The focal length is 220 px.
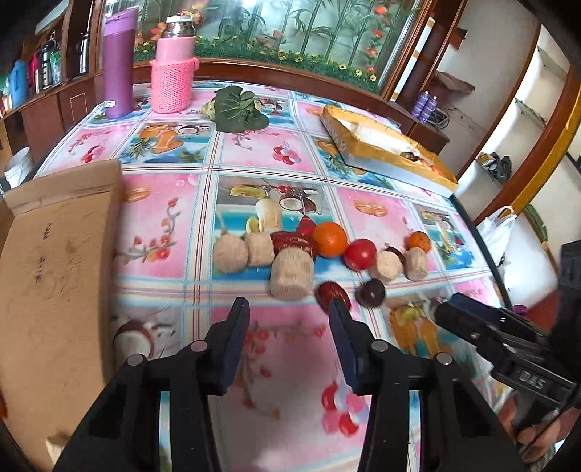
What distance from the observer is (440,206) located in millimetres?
359

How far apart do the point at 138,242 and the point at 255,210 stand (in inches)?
4.57

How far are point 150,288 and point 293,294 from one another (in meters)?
0.108

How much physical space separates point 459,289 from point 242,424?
0.978 ft

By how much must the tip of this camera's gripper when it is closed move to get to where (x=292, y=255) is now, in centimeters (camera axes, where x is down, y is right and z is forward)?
(-2.7, 0.2, 2.6)

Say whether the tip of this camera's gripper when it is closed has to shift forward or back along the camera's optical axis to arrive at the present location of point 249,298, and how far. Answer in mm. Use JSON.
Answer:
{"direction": "forward", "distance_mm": 33}

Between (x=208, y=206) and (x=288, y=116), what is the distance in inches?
11.93

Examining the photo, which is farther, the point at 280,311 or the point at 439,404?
the point at 280,311

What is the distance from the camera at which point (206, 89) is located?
0.379 metres

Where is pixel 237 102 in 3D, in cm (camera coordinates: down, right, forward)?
(-21.9, -8.1, 28.9)

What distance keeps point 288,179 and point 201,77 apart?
1.085 metres

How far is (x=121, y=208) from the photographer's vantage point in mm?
173

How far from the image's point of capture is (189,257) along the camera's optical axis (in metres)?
0.168

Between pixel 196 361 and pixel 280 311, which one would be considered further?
pixel 280 311

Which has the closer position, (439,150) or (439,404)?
(439,404)

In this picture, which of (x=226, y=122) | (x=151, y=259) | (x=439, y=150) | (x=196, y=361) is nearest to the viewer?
(x=196, y=361)

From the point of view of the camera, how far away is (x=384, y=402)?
4.8 centimetres

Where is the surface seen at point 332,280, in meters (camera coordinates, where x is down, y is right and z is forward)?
(0.032, 0.037, 0.193)

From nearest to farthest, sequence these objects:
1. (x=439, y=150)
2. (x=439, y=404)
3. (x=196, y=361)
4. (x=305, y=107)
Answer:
(x=439, y=404) → (x=196, y=361) → (x=305, y=107) → (x=439, y=150)

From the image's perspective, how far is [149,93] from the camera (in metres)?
0.339

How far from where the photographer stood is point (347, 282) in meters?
0.196

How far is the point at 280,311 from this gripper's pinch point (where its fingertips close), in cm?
3.7

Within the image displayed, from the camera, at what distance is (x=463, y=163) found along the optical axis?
1.134 meters

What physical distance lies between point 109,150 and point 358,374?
0.359 meters

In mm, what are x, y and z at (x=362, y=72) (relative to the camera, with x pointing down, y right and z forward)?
(-1058, 452, 1019)

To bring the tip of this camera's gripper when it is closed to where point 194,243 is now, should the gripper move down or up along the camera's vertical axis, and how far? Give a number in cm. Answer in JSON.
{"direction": "up", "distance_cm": 3.6}

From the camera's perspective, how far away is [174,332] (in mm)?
131
